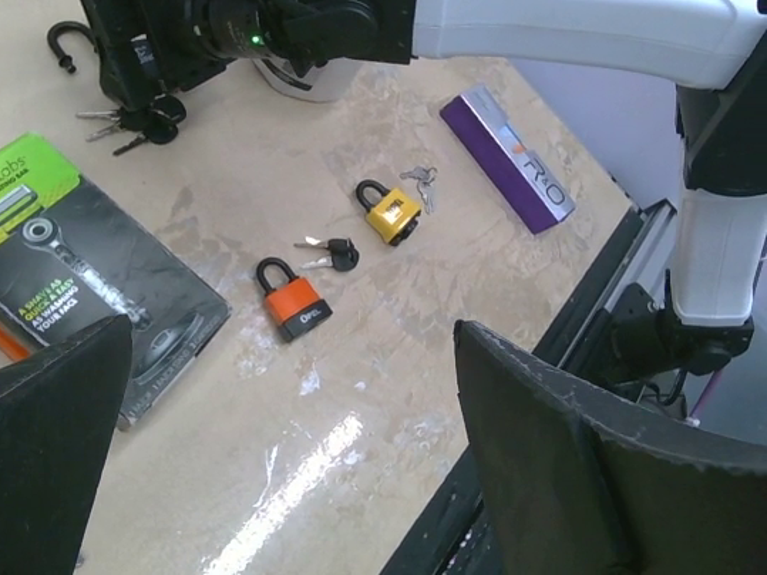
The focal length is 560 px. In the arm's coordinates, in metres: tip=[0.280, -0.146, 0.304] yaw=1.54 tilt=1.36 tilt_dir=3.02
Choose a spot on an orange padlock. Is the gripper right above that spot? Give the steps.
Orange padlock: at (298, 308)
Spot straight below the gripper: (145, 458)
Offset right in the picture ≈ 0.103 m
Offset up in the picture ≈ 0.119 m
Picture right, in the arm's axes = (cos(yaw), sin(yaw)) = (cos(1.54), sin(1.54)) = (0.031, 1.000)
Picture up, in the arm's axes = (-sin(yaw), cos(yaw)) = (-1.000, 0.031)
Move = offset right · picture right + offset up · picture up = 0.103 · (0.031, 1.000) + 0.119 · (-1.000, 0.031) = (-0.116, 0.107) m
Target = tip + move = (0.280, -0.146) + (-0.116, 0.107) = (0.164, -0.039) m
Distance to move = √((-0.116)² + 0.107²) = 0.158 m
Lined up (within 0.02 m)? 0.158 ≥ 0.02, so no
